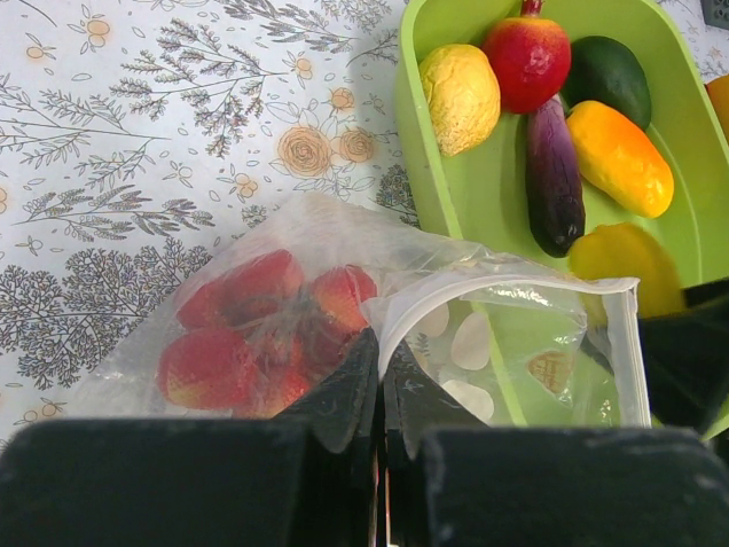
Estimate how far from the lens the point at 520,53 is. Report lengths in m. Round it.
around 0.36 meters
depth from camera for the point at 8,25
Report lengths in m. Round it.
around 0.32 meters
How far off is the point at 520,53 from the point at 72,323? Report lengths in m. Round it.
around 0.36 meters
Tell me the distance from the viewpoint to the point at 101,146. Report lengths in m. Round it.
around 0.32 meters
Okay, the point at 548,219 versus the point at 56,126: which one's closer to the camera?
the point at 56,126
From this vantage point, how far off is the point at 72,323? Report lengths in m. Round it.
around 0.30 meters
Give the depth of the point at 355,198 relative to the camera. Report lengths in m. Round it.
around 0.37 meters
